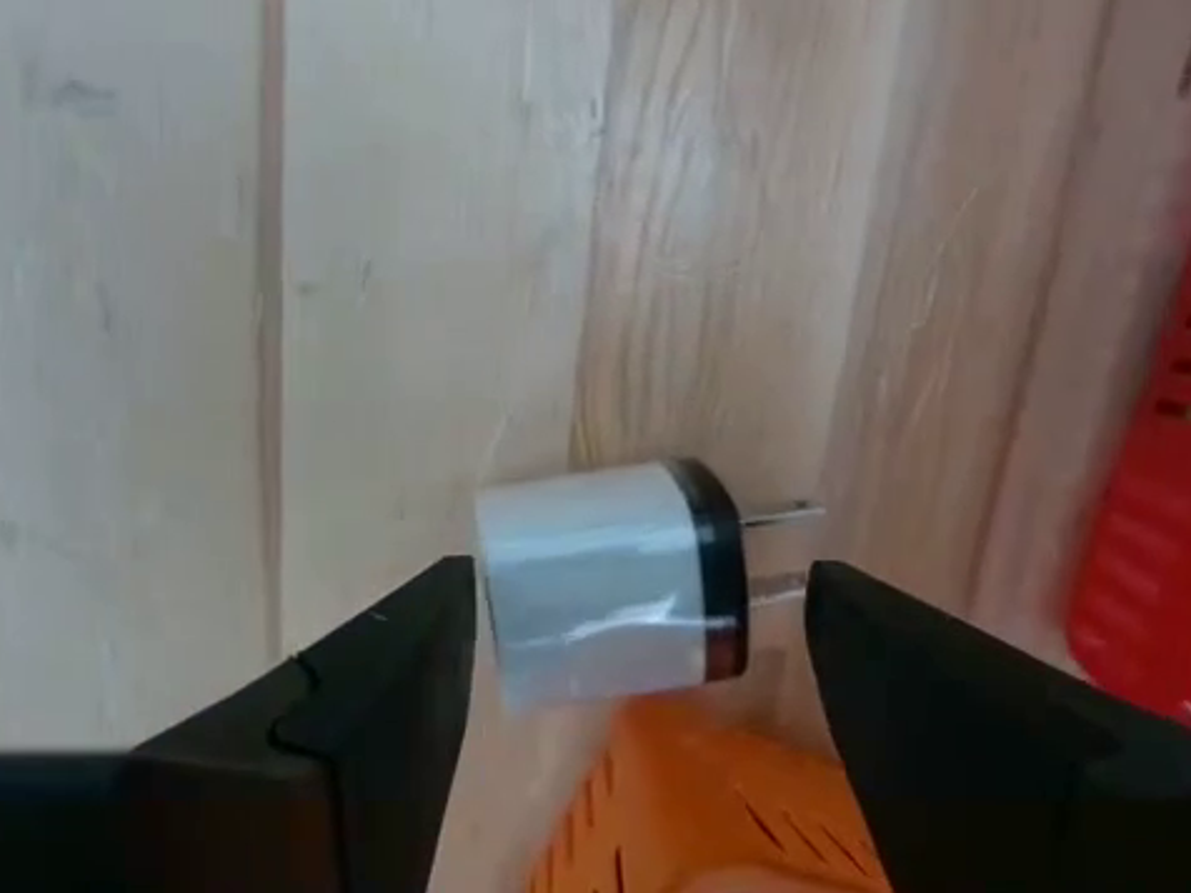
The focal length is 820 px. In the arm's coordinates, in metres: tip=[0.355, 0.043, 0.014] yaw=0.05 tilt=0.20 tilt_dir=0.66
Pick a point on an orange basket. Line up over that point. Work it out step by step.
Orange basket: at (711, 816)
Spot straight below the gripper: (646, 591)
Offset right in the picture ≈ 0.008 m
Offset up in the picture ≈ -0.031 m
Picture right, in the arm's axes = (cos(yaw), sin(yaw)) = (cos(0.05), sin(0.05)) = (0.999, 0.050)
Picture up, in the arm's axes = (-sin(yaw), cos(yaw)) = (-0.050, 0.999)
Move = offset right × picture right + offset up × picture up = 0.008 × (0.999, 0.050) + (-0.031) × (-0.050, 0.999) = (0.010, -0.031) m
Target = tip + move = (0.355, 0.043) + (0.010, -0.031) = (0.365, 0.012) m
Length of the move = √(0.010² + (-0.031)²) = 0.033 m
Lined up to begin with (within 0.02 m)? 0.033 ≥ 0.02, so no
